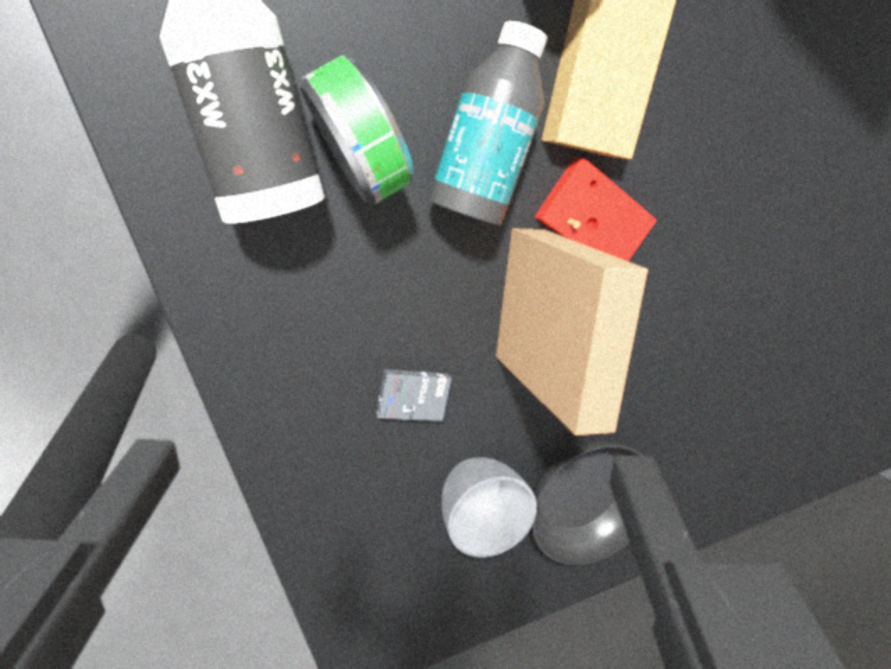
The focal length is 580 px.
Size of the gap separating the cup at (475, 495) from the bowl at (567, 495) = 1 centimetre
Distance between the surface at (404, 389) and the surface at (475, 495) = 13 centimetres
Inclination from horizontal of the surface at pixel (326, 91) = 46°
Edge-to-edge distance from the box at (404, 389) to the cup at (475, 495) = 4 centimetres
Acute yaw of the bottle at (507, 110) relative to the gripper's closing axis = 73°
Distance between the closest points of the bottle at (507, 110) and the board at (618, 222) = 4 centimetres
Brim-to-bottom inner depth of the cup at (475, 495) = 5 centimetres
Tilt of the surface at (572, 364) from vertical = 0°
